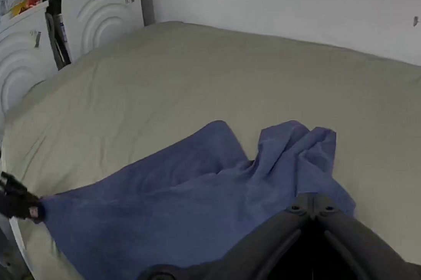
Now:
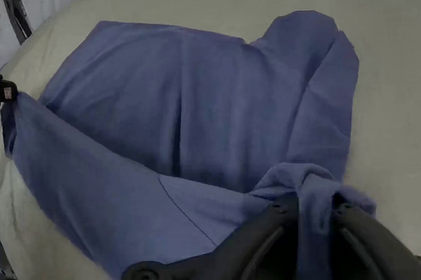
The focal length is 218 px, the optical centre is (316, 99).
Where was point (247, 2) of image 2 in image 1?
[288, 93]
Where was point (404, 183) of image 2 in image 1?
[408, 254]
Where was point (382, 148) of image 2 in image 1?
[394, 230]
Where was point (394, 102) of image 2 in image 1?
[405, 194]
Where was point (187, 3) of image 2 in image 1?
[234, 86]
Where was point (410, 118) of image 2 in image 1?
[417, 206]
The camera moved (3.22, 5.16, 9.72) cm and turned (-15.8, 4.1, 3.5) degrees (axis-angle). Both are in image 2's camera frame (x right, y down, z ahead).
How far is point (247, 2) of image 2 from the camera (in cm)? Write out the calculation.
Match in image 1: (288, 93)
Lens distortion: too large to triangulate
Estimated depth ~ 42.6 cm
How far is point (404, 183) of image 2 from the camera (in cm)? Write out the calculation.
Match in image 1: (408, 254)
Lens distortion: too large to triangulate
Estimated depth ~ 19.3 cm
